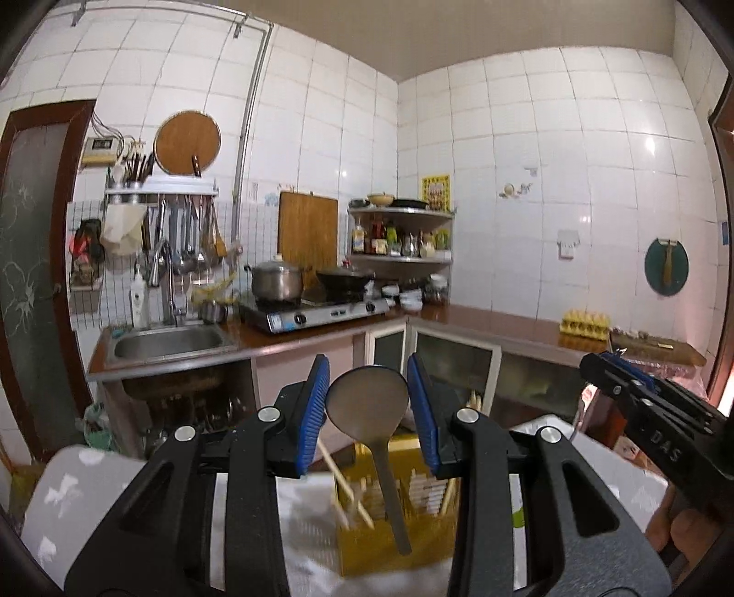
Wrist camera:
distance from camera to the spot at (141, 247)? About 100.1 centimeters.
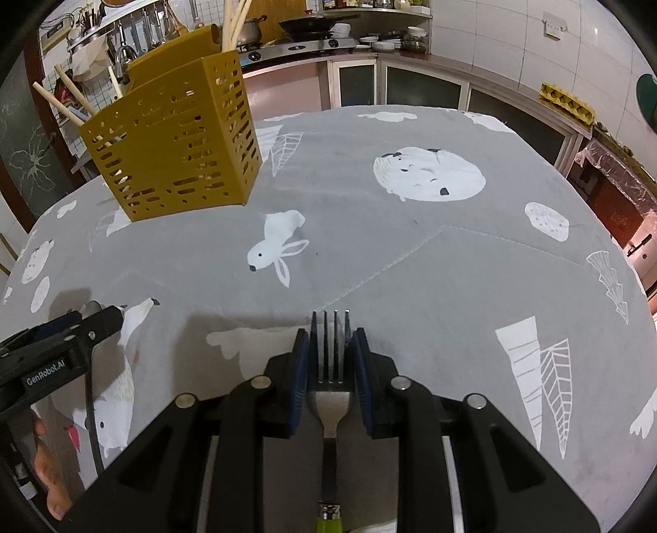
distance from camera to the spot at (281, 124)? About 28.7 centimeters.
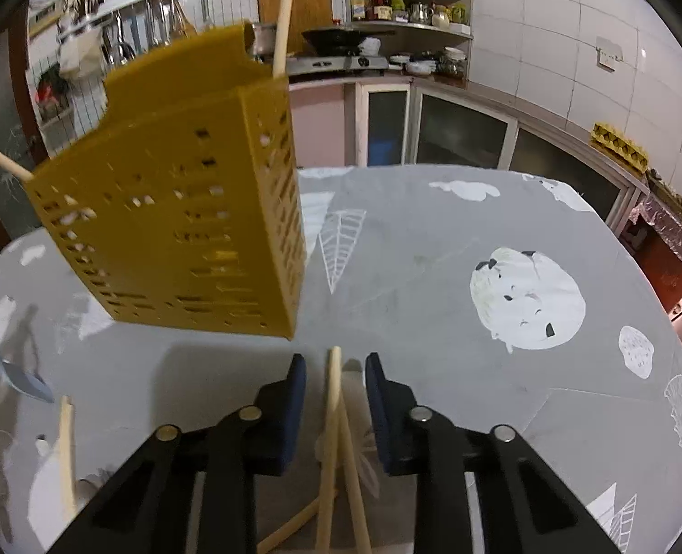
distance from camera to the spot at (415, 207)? About 23.4 centimeters.
